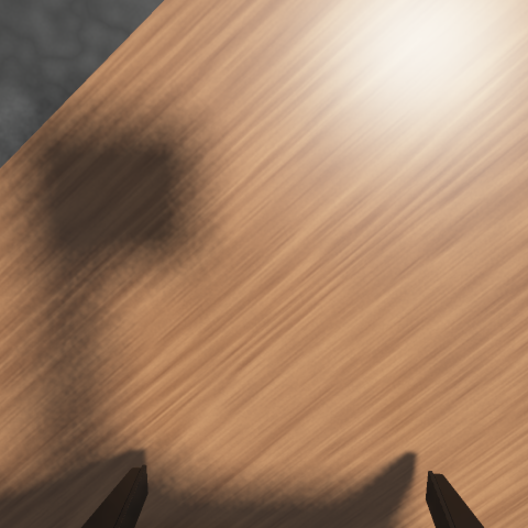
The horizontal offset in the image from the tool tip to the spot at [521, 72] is 52 millimetres to the right.
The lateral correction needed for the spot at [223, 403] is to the left.
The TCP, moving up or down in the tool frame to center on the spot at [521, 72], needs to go 99 millimetres up.
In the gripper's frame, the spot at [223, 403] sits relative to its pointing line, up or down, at 17 millimetres up.
